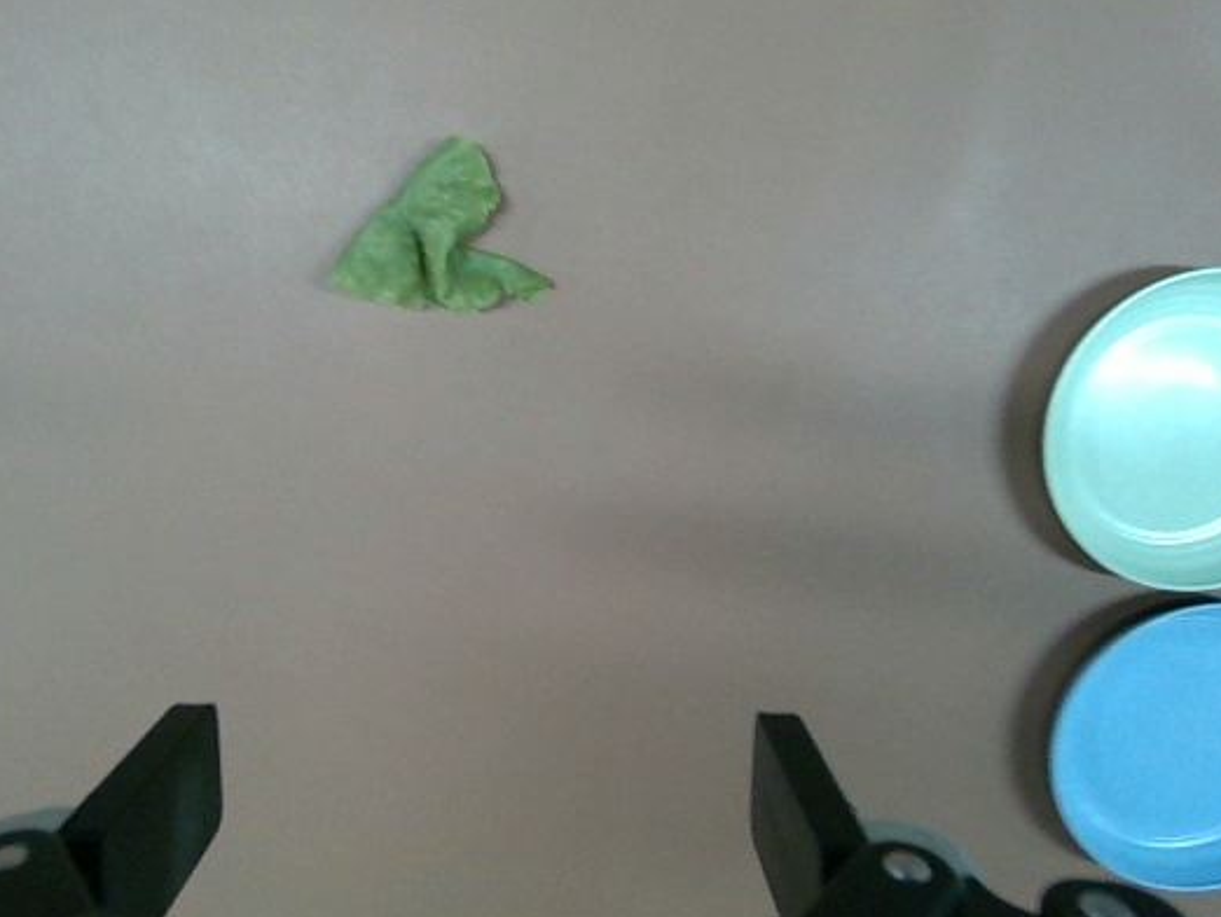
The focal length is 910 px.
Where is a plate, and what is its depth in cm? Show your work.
Pixel: (1163, 431)
Opposite edges: (1164, 279), (1164, 588)
Size in pixels = 588 - 279 = 309 px
Actual size ≈ 18.9 cm
Depth = focal length * actual size / size in pixels = 910 * 18.9 / 309 = 55.7 cm
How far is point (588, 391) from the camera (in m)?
0.56
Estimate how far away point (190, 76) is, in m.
0.52
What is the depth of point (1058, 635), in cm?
58.4
